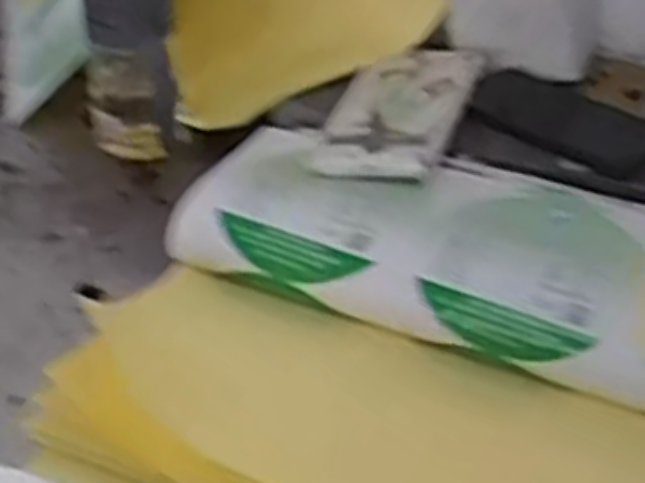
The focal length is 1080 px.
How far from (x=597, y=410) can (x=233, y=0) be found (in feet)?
2.28

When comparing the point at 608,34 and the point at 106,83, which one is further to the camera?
the point at 608,34

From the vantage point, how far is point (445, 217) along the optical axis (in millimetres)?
833

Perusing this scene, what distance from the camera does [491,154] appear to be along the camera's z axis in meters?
0.93

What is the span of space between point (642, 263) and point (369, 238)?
7.72 inches

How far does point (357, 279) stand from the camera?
2.550 ft

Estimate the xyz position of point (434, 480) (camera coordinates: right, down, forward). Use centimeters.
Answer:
(7.7, 16.4, 73.9)

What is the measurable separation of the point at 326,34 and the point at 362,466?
0.59 metres

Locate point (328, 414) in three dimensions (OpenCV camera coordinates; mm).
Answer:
(4, 120, 745)

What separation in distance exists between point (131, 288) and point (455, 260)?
253mm

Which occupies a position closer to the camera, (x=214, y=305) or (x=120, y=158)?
(x=214, y=305)

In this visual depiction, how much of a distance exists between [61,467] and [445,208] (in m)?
0.35

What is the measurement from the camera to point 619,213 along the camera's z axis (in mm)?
830

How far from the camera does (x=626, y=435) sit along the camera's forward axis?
0.70 meters

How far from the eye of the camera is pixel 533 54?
1142 mm

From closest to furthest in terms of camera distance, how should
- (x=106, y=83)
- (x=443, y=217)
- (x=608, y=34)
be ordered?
(x=443, y=217) → (x=106, y=83) → (x=608, y=34)

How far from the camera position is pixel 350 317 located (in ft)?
2.60

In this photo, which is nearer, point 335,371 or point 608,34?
point 335,371

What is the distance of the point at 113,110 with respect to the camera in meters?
0.97

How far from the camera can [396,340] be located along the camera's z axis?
2.542 ft

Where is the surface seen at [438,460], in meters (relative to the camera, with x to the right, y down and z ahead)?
(0.079, 0.149, 0.733)

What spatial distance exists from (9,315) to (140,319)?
11.0 centimetres

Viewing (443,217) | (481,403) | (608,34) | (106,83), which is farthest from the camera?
(608,34)
